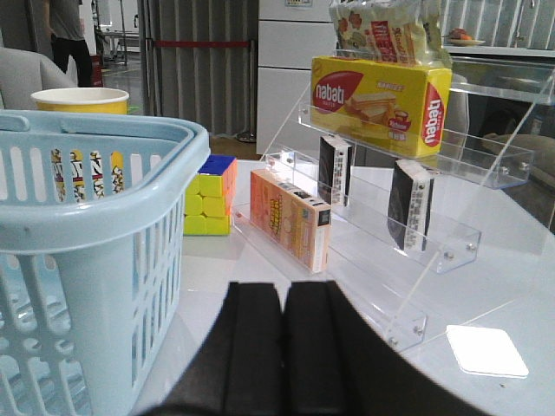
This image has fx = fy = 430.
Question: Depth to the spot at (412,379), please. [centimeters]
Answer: 7.5 cm

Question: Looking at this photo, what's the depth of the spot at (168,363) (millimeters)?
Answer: 367 mm

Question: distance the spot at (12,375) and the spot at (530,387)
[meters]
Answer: 0.388 m

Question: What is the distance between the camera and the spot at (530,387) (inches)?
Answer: 14.0 in

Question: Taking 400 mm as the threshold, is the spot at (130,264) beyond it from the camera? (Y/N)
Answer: N

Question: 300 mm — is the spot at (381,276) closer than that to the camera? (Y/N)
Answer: N

